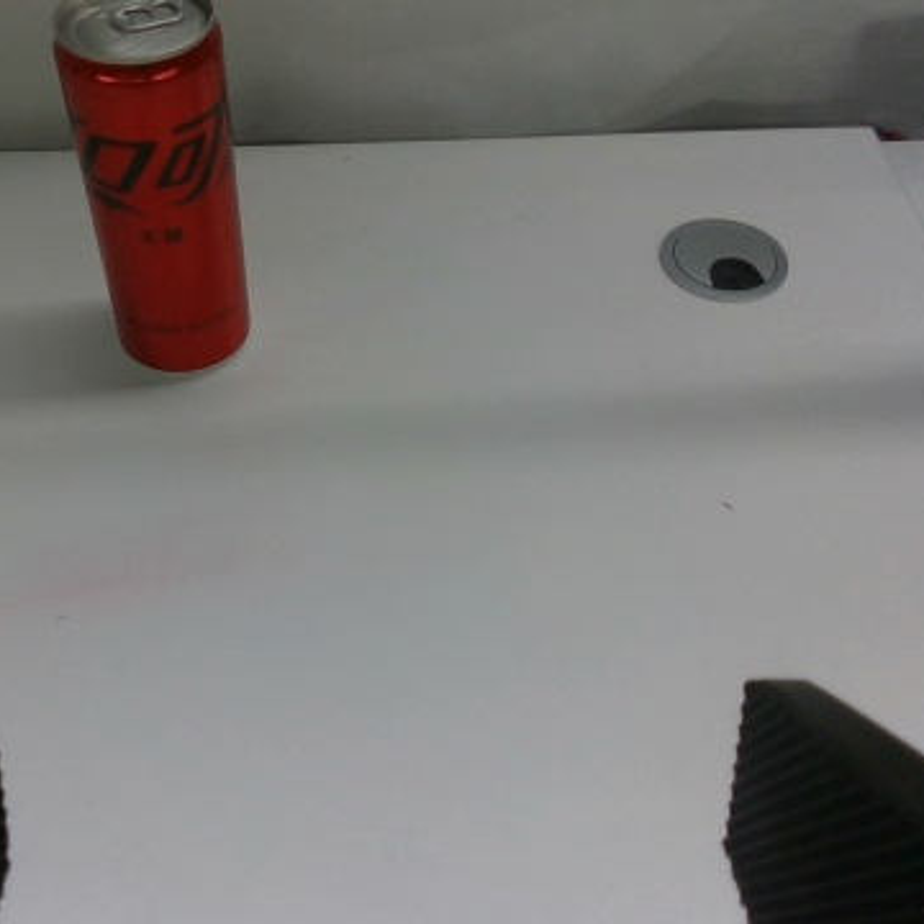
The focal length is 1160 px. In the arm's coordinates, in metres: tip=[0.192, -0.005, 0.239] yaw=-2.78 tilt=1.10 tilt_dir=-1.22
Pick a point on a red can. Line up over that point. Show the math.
Red can: pixel (155, 178)
Where the gripper would land: below the image
Error right in the image ≈ -0.063 m
Error up in the image ≈ 0.293 m
Image right, in the arm's axes = (cos(yaw), sin(yaw)) = (cos(-2.78), sin(-2.78)) = (-0.935, -0.354)
Image up, in the arm's axes = (-sin(yaw), cos(yaw)) = (0.354, -0.935)
Move = error right × image right + error up × image up = -0.063 × (-0.935, -0.354) + 0.293 × (0.354, -0.935) = (0.163, -0.252) m
Goal = tip + move = (0.192, -0.005) + (0.163, -0.252) = (0.355, -0.257) m
Length of the move = √(0.163² + (-0.252)²) = 0.300 m
Lined up to begin with (within 0.02 m)? 0.300 ≥ 0.02, so no
